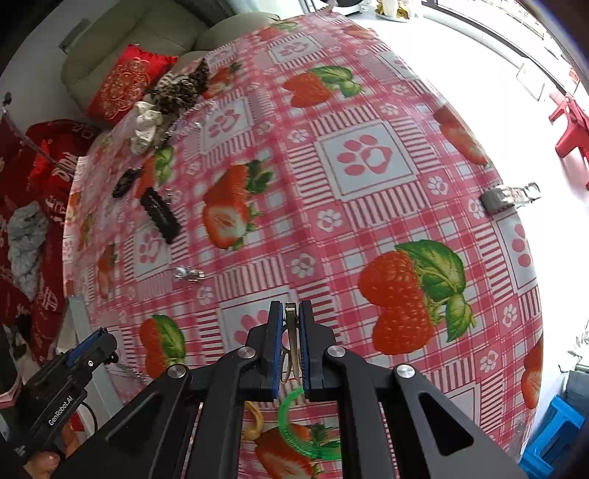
between the table at (368, 221) and the spot at pixel (186, 144) which is further from camera
the spot at pixel (186, 144)

between the spot at pixel (314, 381) and the spot at pixel (154, 273) which is further from camera
the spot at pixel (154, 273)

the camera and the spot at pixel (440, 191) more than 370 mm apart?
nope

